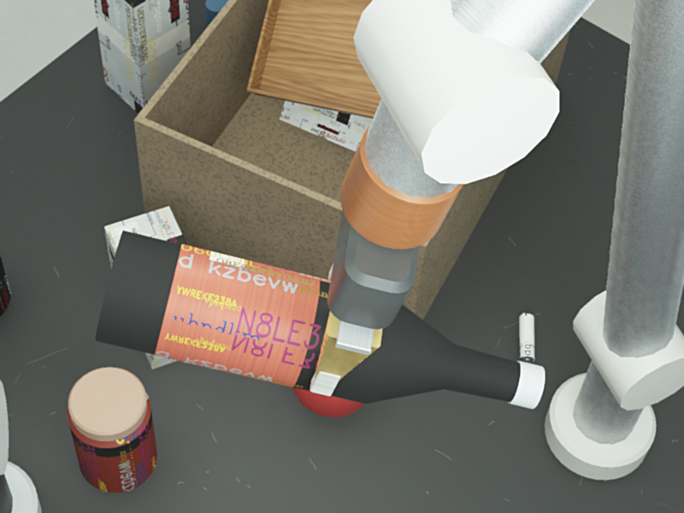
Between the battery at pixel 527,338 and the jar at pixel 112,429, which is nearer the lens? Answer: the jar
closer one? the point at 208,225 / the point at 492,20 Answer: the point at 492,20
Is the bottle at pixel 281,328 less than 5 ft out from the lens? Answer: yep
Tell me by how much the point at 309,61 is farther from the camera than the point at 621,390. [feet] Answer: 0.8 ft
distance camera the point at 260,242
[feet] Answer: 4.3 ft
Checking: how far is the point at 201,420 from my camera right now? [feet] Answer: 4.2 ft
how far is the battery at pixel 527,338 from the bottle at pixel 281,328 in real life
[feet] Answer: 1.7 ft
How far are the point at 260,242 and the jar at pixel 112,429 from each other? [feet] Answer: 0.9 ft
